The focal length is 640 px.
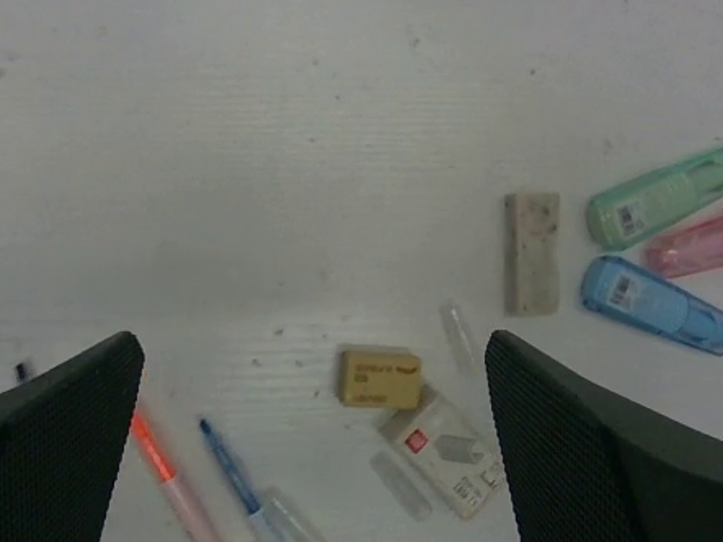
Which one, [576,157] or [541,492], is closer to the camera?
[541,492]

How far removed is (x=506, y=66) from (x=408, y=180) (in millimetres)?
67

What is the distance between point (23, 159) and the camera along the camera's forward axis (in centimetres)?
23.6

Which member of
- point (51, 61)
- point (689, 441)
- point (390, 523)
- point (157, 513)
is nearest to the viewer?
point (689, 441)

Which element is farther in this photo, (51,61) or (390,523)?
(390,523)

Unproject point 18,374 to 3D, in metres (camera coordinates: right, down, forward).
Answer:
(-0.133, 0.040, 0.241)

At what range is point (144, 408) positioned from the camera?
0.255m

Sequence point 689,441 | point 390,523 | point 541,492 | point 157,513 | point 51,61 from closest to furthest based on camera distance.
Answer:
point 689,441 < point 541,492 < point 51,61 < point 157,513 < point 390,523

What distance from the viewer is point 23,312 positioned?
0.241 m

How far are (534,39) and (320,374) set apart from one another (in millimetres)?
173

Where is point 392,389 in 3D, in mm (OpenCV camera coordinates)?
(13, 50, 267)

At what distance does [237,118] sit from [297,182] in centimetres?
3.5

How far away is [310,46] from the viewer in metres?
0.258

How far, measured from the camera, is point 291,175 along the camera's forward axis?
26.1cm

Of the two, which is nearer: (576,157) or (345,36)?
(345,36)

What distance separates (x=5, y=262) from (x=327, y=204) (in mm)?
127

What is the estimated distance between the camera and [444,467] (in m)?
0.273

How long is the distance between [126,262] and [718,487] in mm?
225

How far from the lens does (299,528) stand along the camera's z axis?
275 millimetres

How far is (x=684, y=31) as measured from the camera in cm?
29.9

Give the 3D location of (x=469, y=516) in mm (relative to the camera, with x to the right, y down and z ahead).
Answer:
(47, 107, 278)

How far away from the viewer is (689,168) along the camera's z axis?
0.295 m

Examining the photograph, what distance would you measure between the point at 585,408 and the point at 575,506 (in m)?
0.016
